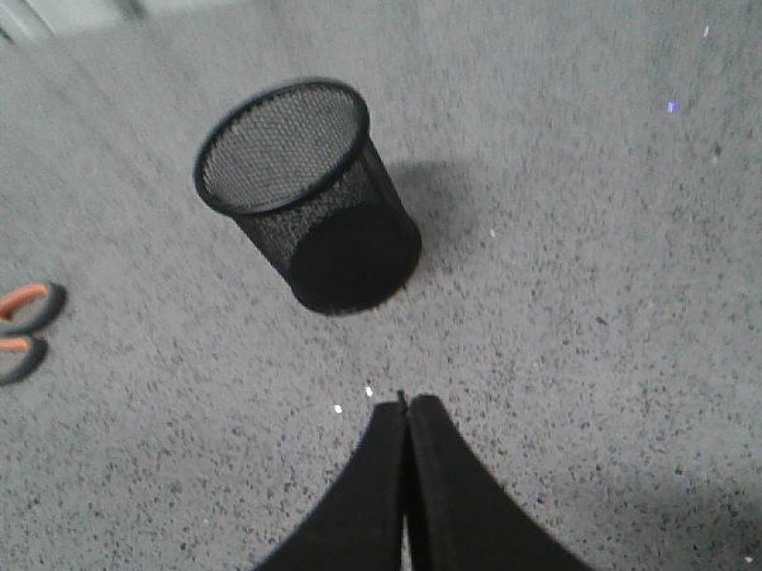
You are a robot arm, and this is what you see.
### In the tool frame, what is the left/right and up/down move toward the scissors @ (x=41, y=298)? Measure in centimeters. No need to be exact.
left: 25, then down: 9

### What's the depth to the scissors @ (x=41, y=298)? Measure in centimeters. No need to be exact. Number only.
43

